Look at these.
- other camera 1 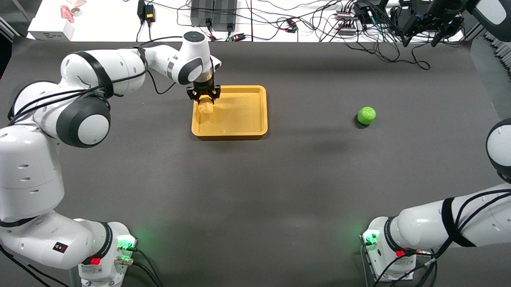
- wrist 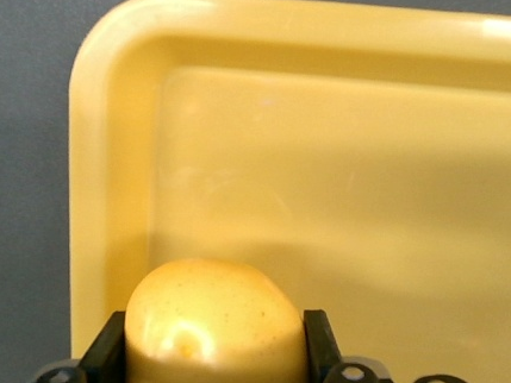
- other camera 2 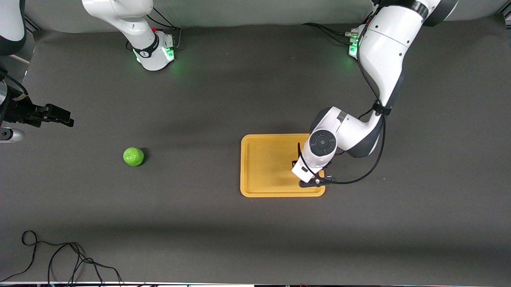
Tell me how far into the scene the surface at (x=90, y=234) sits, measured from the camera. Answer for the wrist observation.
about 17.2 cm
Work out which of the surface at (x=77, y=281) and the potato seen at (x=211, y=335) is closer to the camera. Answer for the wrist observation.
the potato seen at (x=211, y=335)
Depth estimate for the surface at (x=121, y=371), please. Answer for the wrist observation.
about 14.1 cm
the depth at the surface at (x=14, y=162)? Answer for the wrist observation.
about 19.7 cm
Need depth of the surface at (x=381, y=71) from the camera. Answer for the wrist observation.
about 17.1 cm
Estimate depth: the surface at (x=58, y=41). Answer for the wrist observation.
about 18.4 cm
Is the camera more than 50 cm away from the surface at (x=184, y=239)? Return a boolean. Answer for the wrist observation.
false
